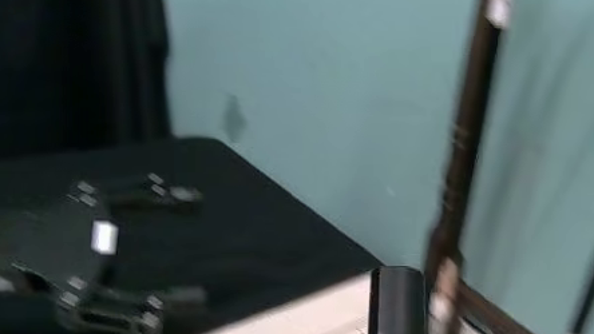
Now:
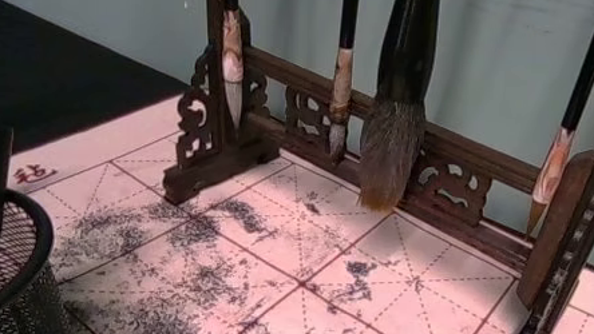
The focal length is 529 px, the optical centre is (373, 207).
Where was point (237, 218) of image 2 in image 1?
out of view
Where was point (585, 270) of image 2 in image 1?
out of view
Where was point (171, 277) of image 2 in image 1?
out of view
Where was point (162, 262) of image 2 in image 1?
out of view
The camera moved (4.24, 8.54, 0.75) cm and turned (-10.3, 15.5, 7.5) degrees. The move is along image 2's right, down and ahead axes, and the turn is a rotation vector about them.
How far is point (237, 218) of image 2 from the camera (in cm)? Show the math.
Match in image 1: out of view, so can't triangulate
Depth by eye: about 35.4 cm
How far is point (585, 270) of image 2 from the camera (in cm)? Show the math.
Match in image 1: out of view, so can't triangulate
Depth by eye: about 35.0 cm
